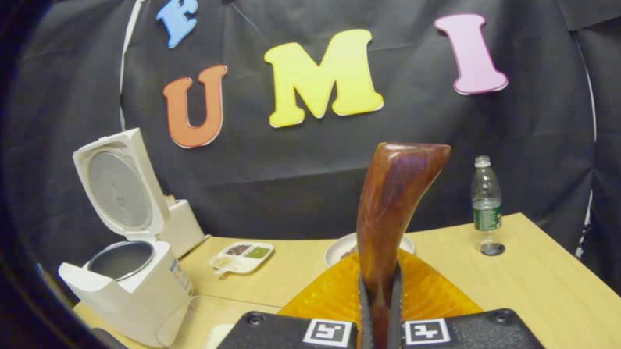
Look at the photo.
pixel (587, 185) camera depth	18 in
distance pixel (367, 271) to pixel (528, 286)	16 in
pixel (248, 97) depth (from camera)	31 in
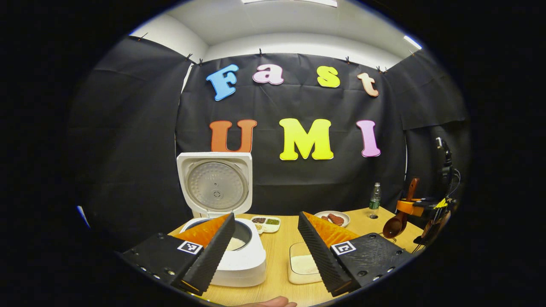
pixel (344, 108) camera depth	31 in
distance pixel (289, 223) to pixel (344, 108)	34 in
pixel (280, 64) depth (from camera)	32 in
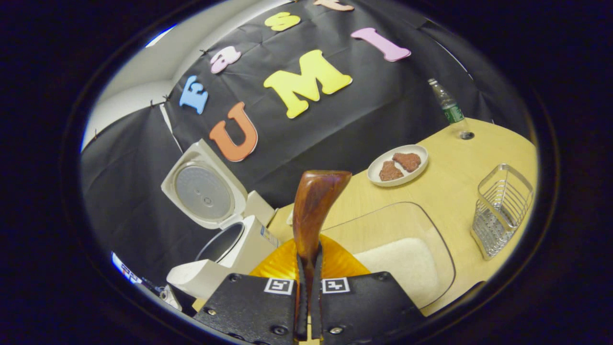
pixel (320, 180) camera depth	3 in
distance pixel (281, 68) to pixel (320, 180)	31 in
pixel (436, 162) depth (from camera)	13 in
